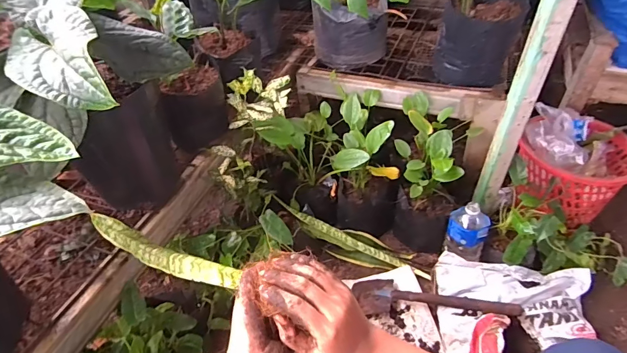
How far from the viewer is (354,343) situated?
1.315 ft

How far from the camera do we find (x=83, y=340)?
654 millimetres

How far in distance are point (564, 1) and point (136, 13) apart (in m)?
0.798

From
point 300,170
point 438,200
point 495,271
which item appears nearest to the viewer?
point 495,271

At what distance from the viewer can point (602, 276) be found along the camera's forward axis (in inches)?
37.98

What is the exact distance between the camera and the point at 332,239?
41.51 inches

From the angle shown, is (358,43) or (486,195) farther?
(358,43)

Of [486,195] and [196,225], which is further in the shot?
[196,225]

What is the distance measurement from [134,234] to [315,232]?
48.3 centimetres

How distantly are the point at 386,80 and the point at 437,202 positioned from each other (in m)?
0.390

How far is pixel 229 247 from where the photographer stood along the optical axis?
2.940ft

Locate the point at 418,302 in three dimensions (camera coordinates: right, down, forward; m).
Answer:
(0.261, 0.313, 0.953)

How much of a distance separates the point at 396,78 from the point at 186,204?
0.699 metres

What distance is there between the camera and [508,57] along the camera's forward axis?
110.8 centimetres

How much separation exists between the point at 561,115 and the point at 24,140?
112.0 cm

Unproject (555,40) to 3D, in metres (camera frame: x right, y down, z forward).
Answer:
(0.428, -0.241, 0.681)

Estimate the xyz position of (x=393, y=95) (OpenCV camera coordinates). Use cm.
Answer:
(22.8, -23.1, 110.4)

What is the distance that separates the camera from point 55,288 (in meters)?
1.136

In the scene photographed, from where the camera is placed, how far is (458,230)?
918 millimetres

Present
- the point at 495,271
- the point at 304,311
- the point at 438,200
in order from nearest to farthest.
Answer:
the point at 304,311
the point at 495,271
the point at 438,200

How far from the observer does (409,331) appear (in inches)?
36.02

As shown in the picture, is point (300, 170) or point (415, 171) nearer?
point (415, 171)

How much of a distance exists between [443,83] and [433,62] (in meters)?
0.097
